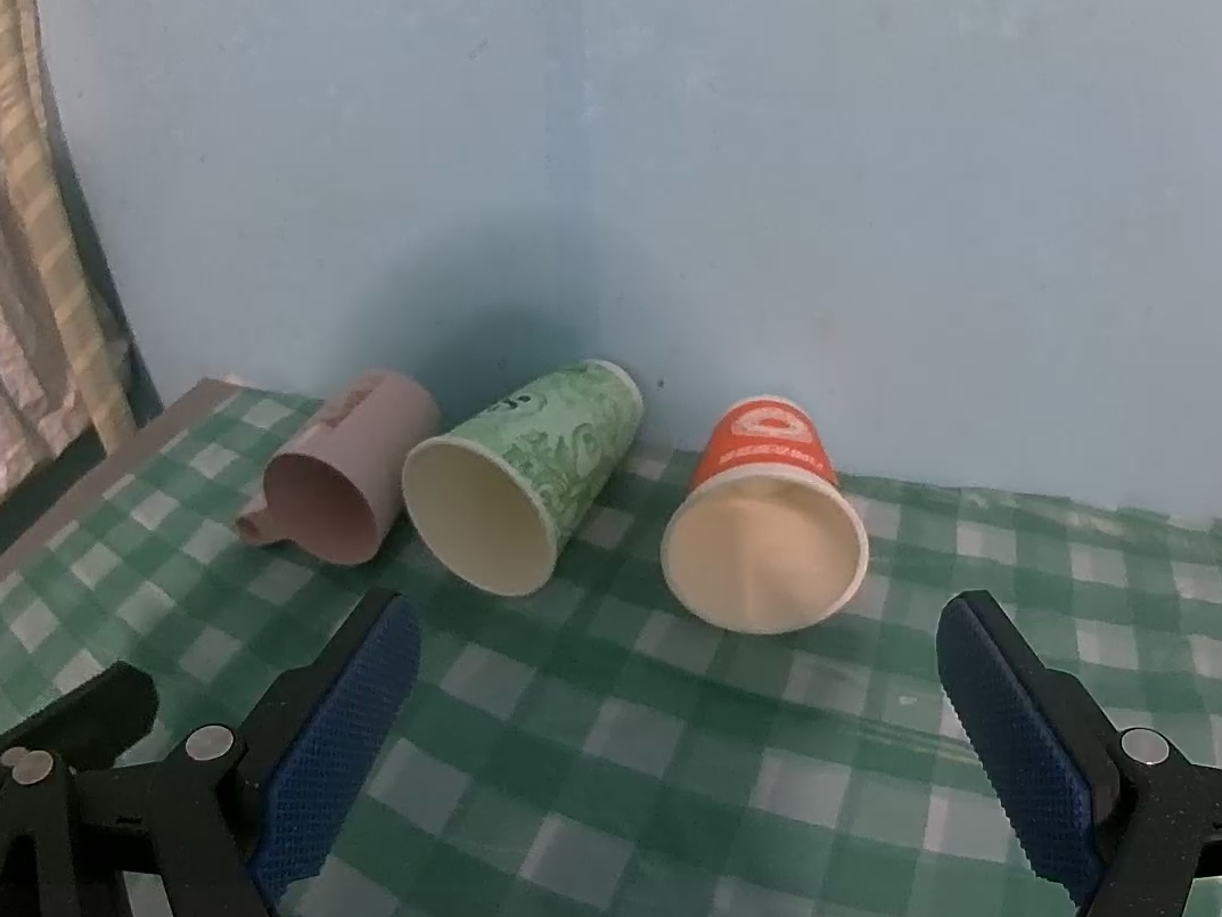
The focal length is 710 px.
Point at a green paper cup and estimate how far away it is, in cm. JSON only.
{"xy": [529, 466], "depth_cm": 30.1}
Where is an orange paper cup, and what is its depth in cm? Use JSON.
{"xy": [763, 548], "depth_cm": 34.0}
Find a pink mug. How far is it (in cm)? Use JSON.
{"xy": [326, 497], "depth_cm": 35.8}
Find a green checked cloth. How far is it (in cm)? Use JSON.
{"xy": [655, 877], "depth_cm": 21.4}
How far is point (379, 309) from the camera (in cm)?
43.2
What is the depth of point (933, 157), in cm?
30.1
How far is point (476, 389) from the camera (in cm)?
44.5
